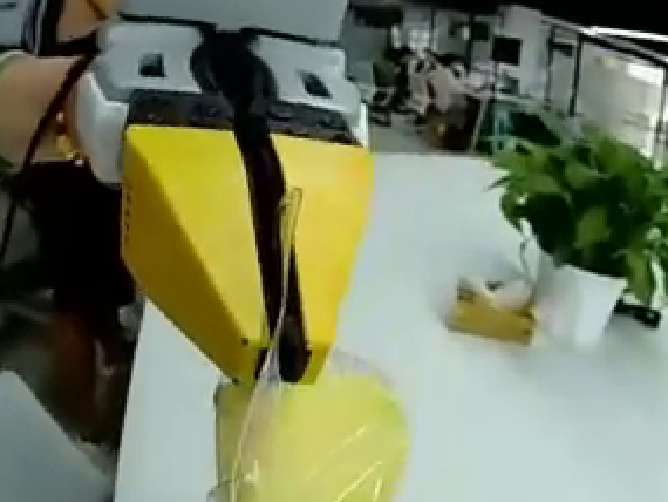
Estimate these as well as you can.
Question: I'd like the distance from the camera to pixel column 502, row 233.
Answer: 1169 millimeters

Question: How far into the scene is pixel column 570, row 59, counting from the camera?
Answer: 5554 millimeters

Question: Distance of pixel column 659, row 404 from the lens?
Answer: 583 millimeters

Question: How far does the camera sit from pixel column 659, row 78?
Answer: 5160 millimeters

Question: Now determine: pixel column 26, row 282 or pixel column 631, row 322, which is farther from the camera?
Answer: pixel column 26, row 282

